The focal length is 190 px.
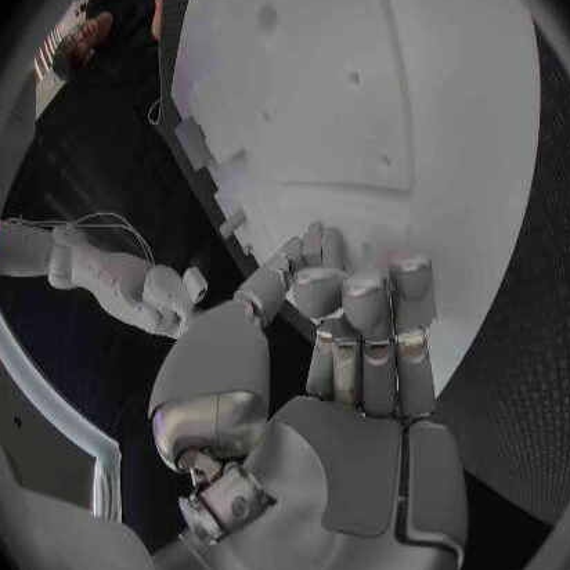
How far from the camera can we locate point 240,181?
0.713 ft

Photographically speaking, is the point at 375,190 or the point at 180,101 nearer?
the point at 375,190

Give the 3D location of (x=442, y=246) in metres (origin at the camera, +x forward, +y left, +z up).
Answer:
(0.073, -0.077, 0.016)

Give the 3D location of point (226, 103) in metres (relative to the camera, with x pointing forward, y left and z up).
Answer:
(0.134, 0.054, 0.127)

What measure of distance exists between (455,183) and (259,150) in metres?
0.142

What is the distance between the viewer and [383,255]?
0.100 meters

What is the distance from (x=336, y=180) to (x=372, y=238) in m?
0.033

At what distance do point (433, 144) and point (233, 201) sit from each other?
25.1 centimetres

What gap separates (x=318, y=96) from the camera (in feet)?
0.236

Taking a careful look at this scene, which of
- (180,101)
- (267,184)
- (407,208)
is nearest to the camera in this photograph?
(407,208)

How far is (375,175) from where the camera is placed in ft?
0.247

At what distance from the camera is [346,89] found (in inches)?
2.36

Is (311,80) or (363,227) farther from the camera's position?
(363,227)

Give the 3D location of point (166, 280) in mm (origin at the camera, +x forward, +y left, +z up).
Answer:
(325, 227, 8)

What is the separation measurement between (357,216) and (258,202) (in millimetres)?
137

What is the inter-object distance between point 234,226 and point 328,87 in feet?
0.623

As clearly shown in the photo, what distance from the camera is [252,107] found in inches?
4.48

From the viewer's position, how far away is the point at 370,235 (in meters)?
0.101

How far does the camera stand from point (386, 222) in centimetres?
8.7

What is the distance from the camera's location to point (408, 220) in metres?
0.081

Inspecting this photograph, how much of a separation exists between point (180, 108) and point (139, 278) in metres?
0.259

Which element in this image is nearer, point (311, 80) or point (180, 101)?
point (311, 80)

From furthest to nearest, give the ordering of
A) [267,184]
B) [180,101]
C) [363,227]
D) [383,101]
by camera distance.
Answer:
[180,101], [267,184], [363,227], [383,101]
